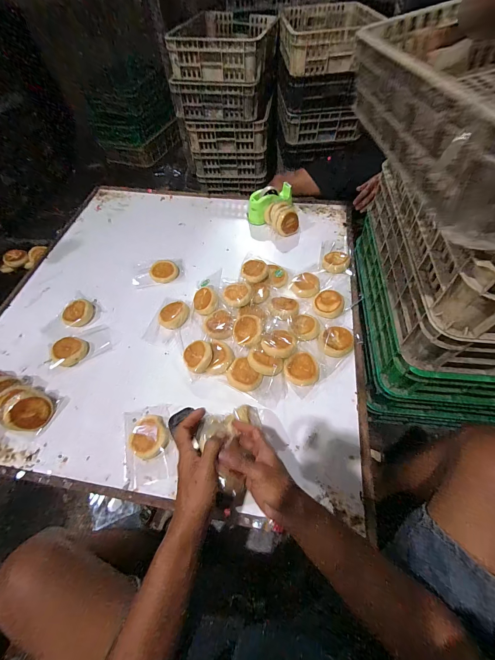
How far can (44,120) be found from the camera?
4.334 feet

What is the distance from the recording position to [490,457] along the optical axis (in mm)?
393

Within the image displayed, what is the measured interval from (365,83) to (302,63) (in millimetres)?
862

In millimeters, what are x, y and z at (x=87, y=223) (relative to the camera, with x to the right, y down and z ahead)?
(-646, -430, 1070)

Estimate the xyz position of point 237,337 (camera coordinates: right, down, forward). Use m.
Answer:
(-0.029, 0.023, 0.783)

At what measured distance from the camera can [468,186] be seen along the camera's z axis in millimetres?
326

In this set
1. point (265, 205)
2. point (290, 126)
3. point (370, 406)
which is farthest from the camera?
point (290, 126)

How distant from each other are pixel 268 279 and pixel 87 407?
66.6cm

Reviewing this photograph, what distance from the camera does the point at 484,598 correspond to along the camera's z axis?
32.7 centimetres

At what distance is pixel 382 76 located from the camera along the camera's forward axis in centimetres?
48.6

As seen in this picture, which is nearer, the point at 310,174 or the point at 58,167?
the point at 310,174

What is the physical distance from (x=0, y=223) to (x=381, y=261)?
159.3 cm

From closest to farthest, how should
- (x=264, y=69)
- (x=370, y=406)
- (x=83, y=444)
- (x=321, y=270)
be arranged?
1. (x=83, y=444)
2. (x=370, y=406)
3. (x=321, y=270)
4. (x=264, y=69)

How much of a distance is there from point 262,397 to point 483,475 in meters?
0.445

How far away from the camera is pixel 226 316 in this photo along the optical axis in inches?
32.61

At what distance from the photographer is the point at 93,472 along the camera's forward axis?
64.3 cm

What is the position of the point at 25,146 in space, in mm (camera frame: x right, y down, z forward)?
(-1060, -877, 1267)

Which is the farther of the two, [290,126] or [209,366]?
[290,126]

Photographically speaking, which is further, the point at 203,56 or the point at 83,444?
the point at 203,56

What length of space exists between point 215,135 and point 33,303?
45.86 inches

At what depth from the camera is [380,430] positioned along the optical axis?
0.818 m

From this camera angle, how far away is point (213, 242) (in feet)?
3.512

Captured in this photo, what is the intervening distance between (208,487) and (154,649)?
0.166 meters
